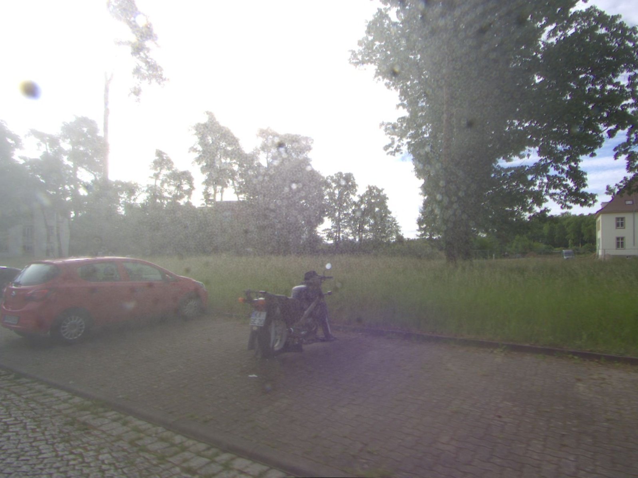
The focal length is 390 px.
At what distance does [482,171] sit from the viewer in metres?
22.4

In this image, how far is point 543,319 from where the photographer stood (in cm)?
629

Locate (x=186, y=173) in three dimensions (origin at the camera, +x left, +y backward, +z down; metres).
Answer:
(26.55, -79.14, -12.70)

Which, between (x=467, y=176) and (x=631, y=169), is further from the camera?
(x=631, y=169)

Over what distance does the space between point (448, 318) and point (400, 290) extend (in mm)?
1151

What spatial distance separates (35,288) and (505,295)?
8274 millimetres

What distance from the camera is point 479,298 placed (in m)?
7.32

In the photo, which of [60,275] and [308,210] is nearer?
[60,275]

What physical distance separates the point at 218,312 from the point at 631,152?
48237 mm

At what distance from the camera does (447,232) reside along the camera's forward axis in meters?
25.1

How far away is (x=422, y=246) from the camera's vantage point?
78.1 metres

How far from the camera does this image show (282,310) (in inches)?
220

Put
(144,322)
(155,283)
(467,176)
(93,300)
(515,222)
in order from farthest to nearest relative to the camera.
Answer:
1. (515,222)
2. (467,176)
3. (144,322)
4. (155,283)
5. (93,300)

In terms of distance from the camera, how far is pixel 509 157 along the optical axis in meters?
30.5

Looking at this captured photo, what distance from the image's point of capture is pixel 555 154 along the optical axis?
24.2m

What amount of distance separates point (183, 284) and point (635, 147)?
50173mm

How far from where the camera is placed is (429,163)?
26.8 meters

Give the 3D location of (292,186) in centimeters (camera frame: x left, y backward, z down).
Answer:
(399, -5854, -755)

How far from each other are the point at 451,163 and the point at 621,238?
76.2 m

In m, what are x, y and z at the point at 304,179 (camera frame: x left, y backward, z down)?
(2.06, -54.06, -7.80)

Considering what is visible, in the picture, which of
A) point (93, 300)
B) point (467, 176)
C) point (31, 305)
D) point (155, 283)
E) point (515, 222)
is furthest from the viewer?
point (515, 222)

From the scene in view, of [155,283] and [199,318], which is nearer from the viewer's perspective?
[155,283]

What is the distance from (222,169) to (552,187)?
3770cm
